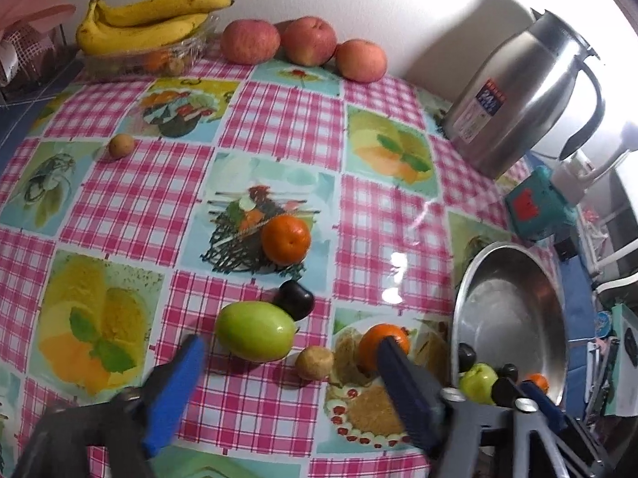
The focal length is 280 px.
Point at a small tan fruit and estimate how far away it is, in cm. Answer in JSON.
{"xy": [314, 363], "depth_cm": 17.4}
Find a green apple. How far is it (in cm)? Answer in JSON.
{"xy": [256, 331], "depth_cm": 16.3}
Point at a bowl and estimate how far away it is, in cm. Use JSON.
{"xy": [508, 310], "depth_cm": 24.1}
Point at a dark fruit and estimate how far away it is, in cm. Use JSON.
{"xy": [467, 357], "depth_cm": 19.3}
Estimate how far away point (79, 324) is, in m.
0.17
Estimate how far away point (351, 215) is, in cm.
24.4
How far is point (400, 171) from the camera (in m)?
0.27
